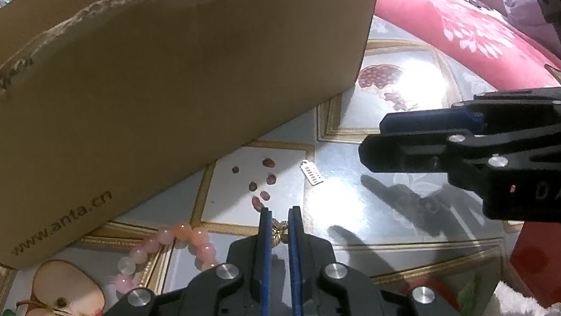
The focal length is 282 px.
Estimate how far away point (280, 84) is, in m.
0.16
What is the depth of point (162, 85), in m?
0.11
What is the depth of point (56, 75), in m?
0.07
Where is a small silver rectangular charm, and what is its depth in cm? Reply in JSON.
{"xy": [312, 172], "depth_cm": 16.8}
